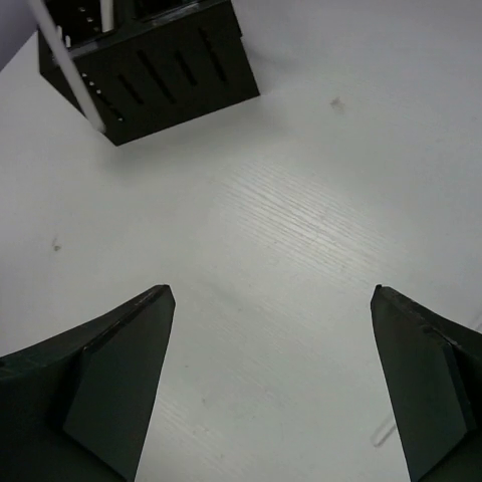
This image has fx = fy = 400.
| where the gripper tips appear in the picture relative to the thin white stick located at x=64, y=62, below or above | below |
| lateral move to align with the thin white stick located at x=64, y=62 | 19.0 cm to the left |
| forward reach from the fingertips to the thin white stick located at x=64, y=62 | 27.4 cm |
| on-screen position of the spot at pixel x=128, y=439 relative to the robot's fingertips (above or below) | below |
